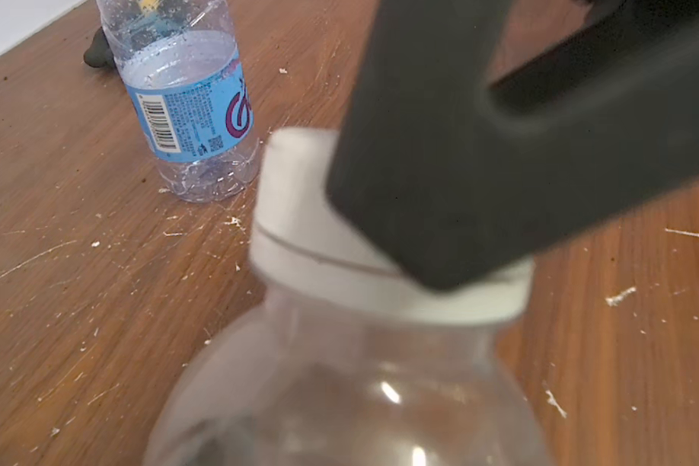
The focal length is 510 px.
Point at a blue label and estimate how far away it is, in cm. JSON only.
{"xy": [193, 120], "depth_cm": 30.0}
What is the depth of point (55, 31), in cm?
63.6
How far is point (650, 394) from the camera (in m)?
0.212
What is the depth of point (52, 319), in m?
0.289
